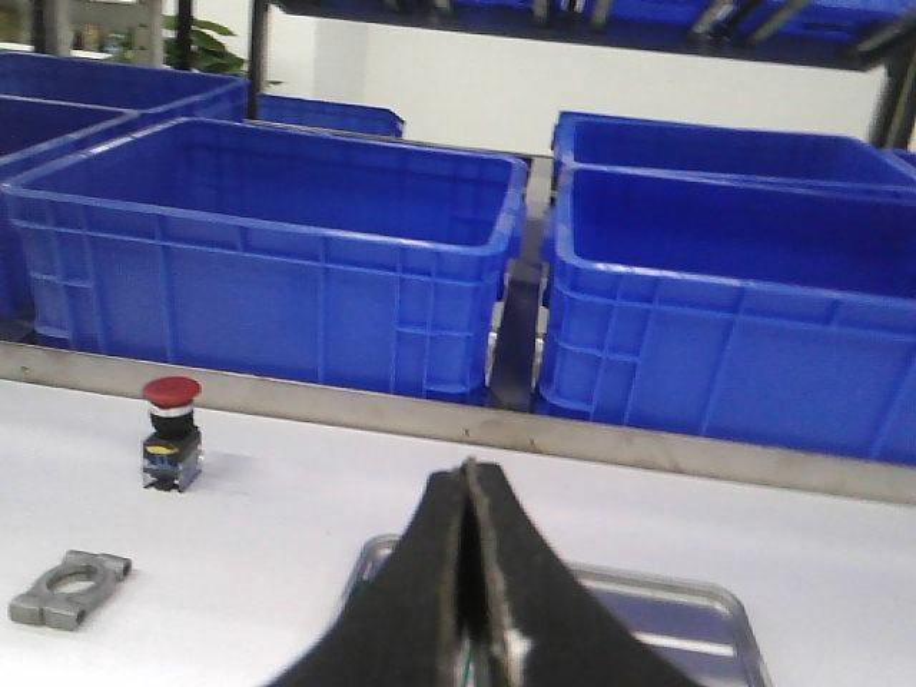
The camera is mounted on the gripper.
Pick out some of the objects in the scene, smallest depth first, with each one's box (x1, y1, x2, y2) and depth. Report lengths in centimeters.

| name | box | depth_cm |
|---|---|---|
| gray metal wrench part | [9, 551, 132, 631] | 37.6 |
| gray metal tray | [344, 535, 771, 687] | 42.3 |
| black bottle with red cap | [142, 376, 202, 492] | 49.3 |
| blue plastic bin | [538, 169, 916, 464] | 53.0 |
| blue plastic bin | [6, 120, 525, 401] | 56.9 |
| blue plastic bin | [0, 96, 137, 319] | 88.0 |
| blue plastic bin | [554, 113, 916, 198] | 103.5 |
| blue plastic bin | [0, 53, 248, 123] | 115.3 |

